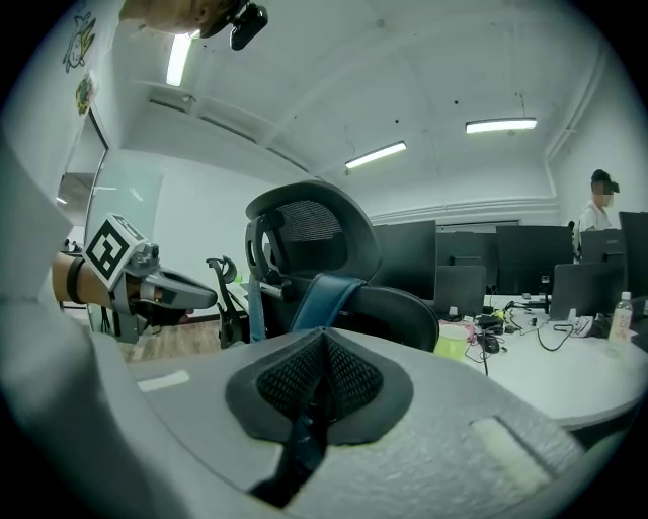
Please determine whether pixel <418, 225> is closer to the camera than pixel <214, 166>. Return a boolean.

true

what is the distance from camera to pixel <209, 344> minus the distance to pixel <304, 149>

-1.41 metres

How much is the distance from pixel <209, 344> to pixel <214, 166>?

2.50 metres

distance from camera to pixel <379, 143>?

2.44 metres

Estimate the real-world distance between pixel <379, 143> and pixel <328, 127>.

1.00 metres

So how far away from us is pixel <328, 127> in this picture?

2.21 metres

